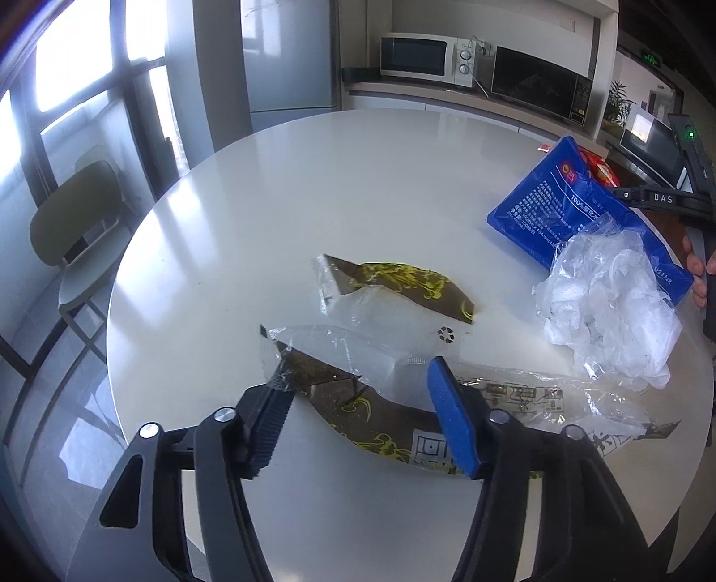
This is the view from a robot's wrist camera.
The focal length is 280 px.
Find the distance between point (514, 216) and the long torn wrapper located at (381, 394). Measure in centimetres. 15.0 cm
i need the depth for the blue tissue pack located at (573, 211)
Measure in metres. 0.141 m
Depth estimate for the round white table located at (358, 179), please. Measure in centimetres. 26.0 cm
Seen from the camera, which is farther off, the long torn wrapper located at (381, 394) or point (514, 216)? point (514, 216)
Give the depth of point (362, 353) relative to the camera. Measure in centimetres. 12.4 cm
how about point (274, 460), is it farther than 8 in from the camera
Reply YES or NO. NO
